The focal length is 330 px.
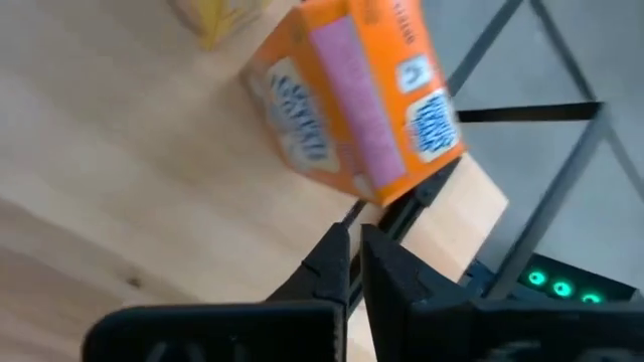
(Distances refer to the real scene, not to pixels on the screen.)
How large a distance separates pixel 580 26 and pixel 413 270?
2.194 meters

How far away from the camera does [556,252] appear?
1833 millimetres

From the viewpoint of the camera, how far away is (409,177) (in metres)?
0.115

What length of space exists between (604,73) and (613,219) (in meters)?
0.899

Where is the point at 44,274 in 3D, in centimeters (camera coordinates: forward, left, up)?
(21.9, 19.2, -6.2)

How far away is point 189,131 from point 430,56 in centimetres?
15.2

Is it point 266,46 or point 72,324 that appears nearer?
point 266,46

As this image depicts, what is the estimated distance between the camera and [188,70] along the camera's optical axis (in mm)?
197

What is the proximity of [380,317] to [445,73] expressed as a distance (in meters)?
1.440

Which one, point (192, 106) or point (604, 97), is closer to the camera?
point (192, 106)

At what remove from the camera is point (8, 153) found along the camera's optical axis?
17.0 centimetres

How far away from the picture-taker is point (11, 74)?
16.6cm

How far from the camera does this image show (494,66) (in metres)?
1.455

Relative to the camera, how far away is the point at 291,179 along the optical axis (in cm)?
23.3

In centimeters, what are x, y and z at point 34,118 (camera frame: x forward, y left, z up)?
(17.2, 15.7, 3.4)

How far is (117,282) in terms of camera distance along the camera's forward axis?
0.237 metres
